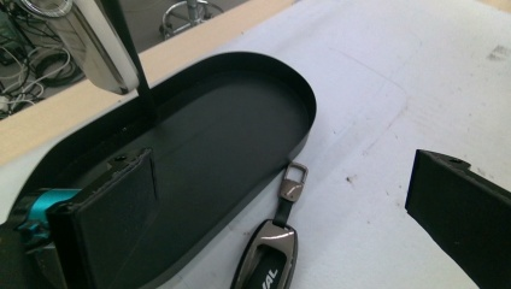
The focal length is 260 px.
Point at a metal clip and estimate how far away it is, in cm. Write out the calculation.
Position in the image: (292, 187)
Opposite edges: (284, 179), (303, 185)
Span in pixels = √((303 - 284)² + (185 - 179)²) = 20 px
Actual span ≈ 1.9 cm
Depth = focal length · actual span / span in pixels = 260 · 1.9 / 20 = 24.7 cm
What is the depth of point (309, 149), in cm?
27.7
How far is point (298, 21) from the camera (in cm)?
40.9
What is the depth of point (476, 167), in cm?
27.6
